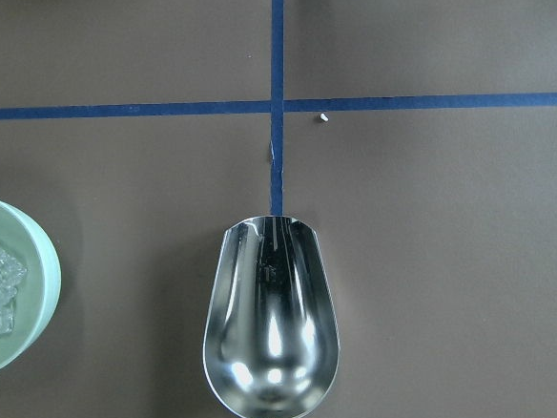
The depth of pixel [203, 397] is 355 millimetres.
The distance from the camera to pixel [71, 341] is 367 millimetres.
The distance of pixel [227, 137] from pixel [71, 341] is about 214 millimetres.
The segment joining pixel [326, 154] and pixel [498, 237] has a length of 147 millimetres.
